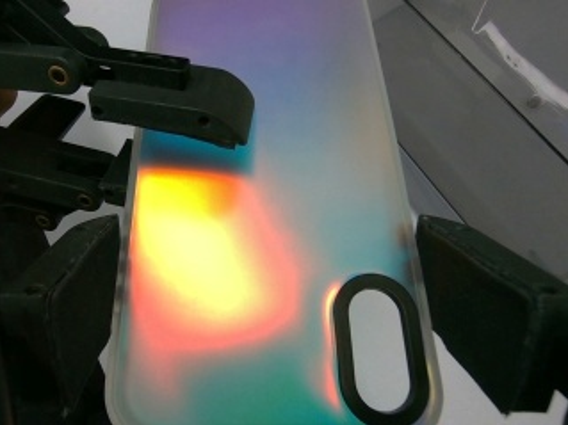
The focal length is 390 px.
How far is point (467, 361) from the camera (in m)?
0.073
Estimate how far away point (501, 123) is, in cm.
24.7
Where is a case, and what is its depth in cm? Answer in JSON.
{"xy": [257, 178], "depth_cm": 9.5}
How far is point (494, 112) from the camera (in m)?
0.249
